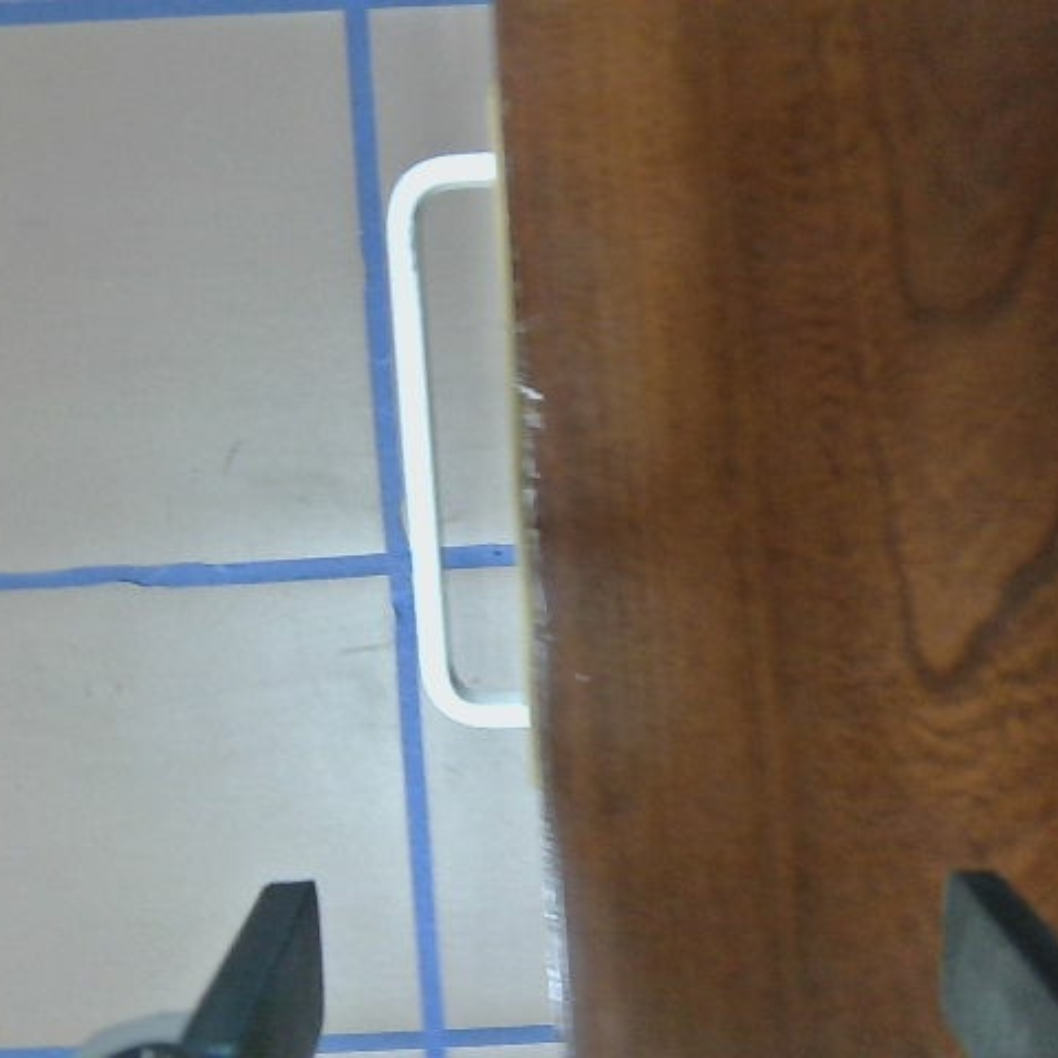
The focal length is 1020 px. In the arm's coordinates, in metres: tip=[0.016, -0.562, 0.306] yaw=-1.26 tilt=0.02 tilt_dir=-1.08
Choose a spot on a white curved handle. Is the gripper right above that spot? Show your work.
White curved handle: pixel (455, 170)
Spot straight below the gripper: (591, 721)
Offset right in the image: about -0.043 m
Offset up in the image: about 0.182 m
Image right, in the arm's axes = (cos(yaw), sin(yaw)) = (cos(-1.26), sin(-1.26)) = (0.306, -0.952)
Image up, in the arm's axes = (-sin(yaw), cos(yaw)) = (0.952, 0.306)
Move = offset right * image right + offset up * image up = -0.043 * (0.306, -0.952) + 0.182 * (0.952, 0.306) = (0.160, 0.097) m
New position = tip + move = (0.016, -0.562) + (0.160, 0.097) = (0.176, -0.465) m
Length of the move = sqrt(0.160^2 + 0.097^2) = 0.187 m
Lined up (within 0.02 m)? 0.187 >= 0.02, so no
